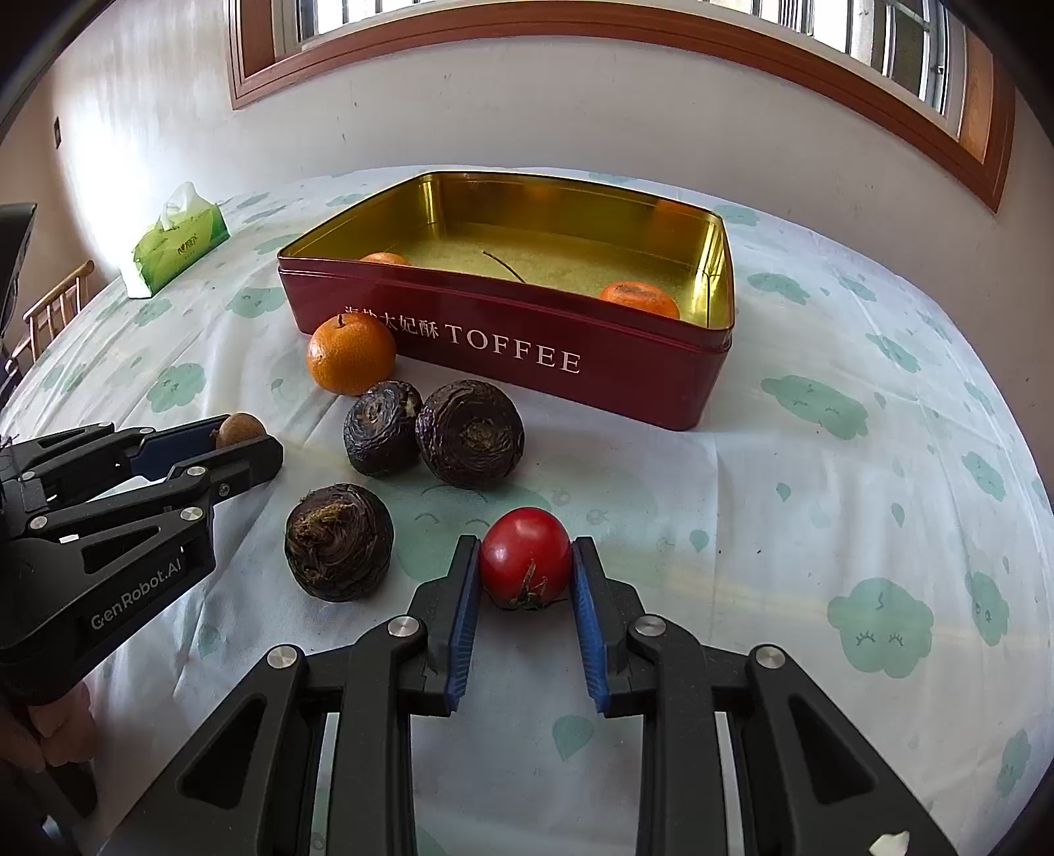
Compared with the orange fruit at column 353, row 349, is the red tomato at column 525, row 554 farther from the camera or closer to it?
closer
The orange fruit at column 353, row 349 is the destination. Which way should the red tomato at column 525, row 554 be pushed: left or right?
left
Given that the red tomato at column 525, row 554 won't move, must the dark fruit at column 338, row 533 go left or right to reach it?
right
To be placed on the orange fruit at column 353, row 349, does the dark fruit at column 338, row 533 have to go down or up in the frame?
up
